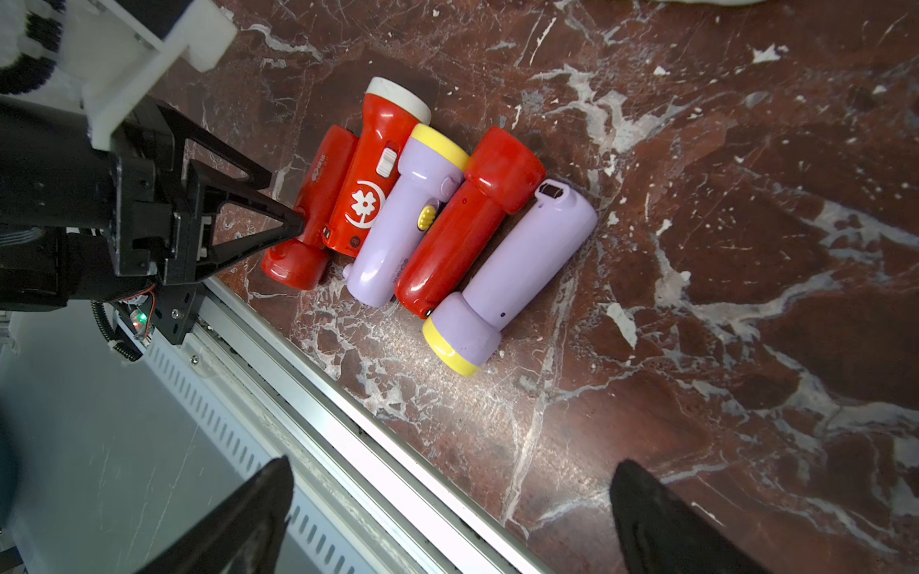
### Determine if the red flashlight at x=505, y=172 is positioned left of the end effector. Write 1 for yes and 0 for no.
0

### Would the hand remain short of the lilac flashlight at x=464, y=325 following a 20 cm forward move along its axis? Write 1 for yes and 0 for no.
0

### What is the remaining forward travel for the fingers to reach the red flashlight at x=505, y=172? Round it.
~13 cm

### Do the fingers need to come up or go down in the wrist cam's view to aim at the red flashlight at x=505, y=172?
up

